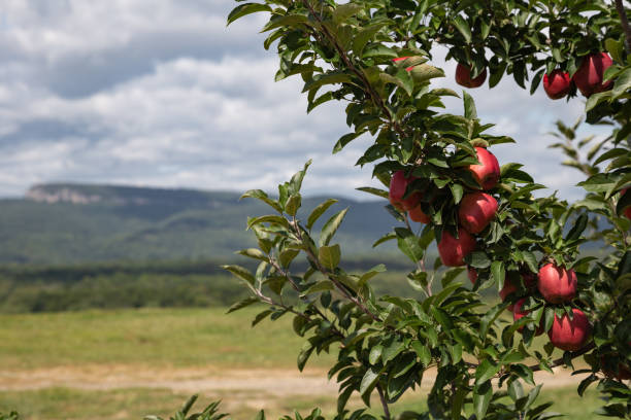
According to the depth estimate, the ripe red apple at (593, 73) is 5.2 ft from the camera.
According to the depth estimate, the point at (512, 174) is 4.8 ft from the camera.
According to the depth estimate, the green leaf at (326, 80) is 4.3 ft from the camera.
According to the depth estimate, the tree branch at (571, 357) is 4.7 ft from the camera.
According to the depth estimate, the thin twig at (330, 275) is 4.9 ft from the camera.
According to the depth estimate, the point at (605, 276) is 4.9 ft from the camera.
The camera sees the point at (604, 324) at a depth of 4.7 ft.
